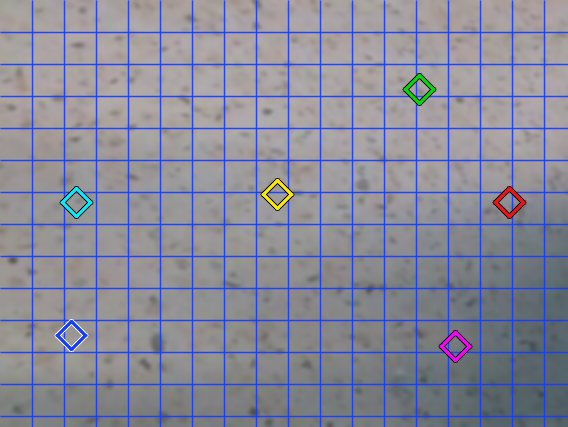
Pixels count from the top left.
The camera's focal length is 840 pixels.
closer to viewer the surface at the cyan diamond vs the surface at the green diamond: surface at the cyan diamond
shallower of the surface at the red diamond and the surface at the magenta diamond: surface at the magenta diamond
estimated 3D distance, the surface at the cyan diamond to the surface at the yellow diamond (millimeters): 56
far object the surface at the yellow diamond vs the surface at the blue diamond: surface at the yellow diamond
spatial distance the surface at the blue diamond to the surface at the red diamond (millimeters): 145
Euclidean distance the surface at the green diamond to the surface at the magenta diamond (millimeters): 106
